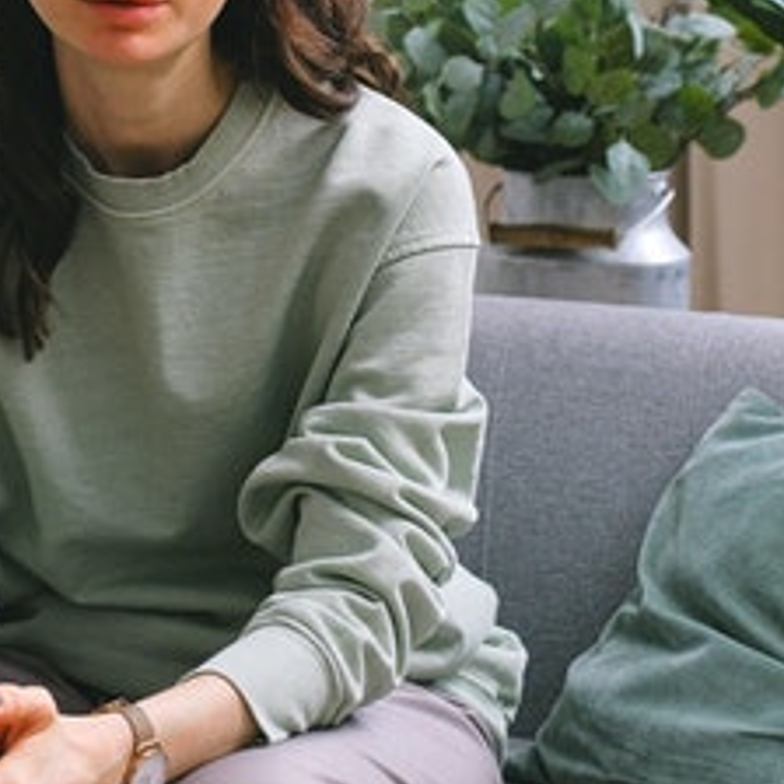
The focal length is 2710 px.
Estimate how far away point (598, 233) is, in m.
2.588
